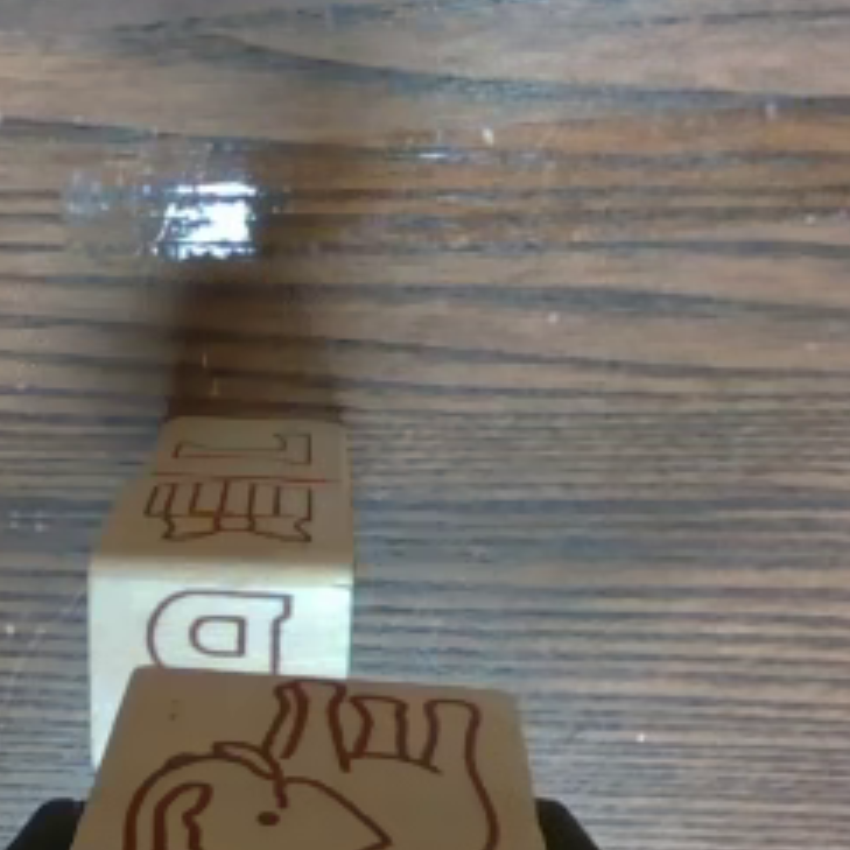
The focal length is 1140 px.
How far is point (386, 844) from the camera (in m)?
0.078
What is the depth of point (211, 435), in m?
0.177
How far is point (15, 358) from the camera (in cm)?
18.4
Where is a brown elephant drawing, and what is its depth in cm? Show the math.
Pixel: (351, 802)
Opposite edges: (133, 795), (479, 780)
Apparent size = sqrt((479 - 133)^2 + (795 - 780)^2) = 346 px
Actual size ≈ 2.5 cm
Distance from the camera = focal length * actual size / apparent size = 1140 * 2.5 / 346 = 8.2 cm
